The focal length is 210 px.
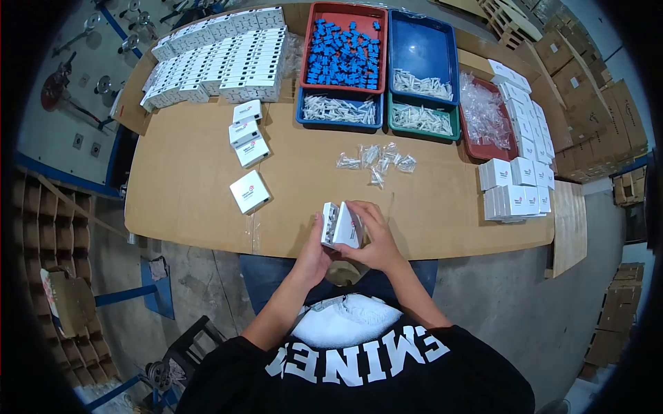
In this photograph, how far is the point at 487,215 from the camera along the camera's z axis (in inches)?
21.08

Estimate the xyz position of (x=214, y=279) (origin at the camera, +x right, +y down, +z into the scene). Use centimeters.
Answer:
(-79.5, 51.9, 114.6)

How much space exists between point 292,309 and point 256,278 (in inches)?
6.40

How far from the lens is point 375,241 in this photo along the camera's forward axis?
0.39m

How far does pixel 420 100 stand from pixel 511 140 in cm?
39.9

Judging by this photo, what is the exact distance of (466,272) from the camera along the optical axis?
1201 mm

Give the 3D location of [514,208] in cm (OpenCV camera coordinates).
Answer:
(48.5, 2.2, 42.8)

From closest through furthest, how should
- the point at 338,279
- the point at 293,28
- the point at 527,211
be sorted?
the point at 527,211 < the point at 293,28 < the point at 338,279

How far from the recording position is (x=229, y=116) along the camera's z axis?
0.57m

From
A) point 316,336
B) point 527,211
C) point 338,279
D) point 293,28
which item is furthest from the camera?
point 338,279

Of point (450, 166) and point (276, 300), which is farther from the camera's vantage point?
point (450, 166)

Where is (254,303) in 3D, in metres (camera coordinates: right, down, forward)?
(-0.205, 0.255, 0.454)

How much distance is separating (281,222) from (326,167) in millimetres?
185

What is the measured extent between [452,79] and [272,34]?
2.017 feet

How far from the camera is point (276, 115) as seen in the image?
57.0cm

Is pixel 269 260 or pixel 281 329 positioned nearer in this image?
pixel 281 329

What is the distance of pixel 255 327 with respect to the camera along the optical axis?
0.34m

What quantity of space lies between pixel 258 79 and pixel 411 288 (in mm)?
648

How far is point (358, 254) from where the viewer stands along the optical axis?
389 mm

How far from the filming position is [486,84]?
23.24 inches

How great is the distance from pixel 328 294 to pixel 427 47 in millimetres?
805

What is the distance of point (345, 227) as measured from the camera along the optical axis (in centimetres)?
41.6

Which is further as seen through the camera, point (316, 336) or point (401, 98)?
point (401, 98)
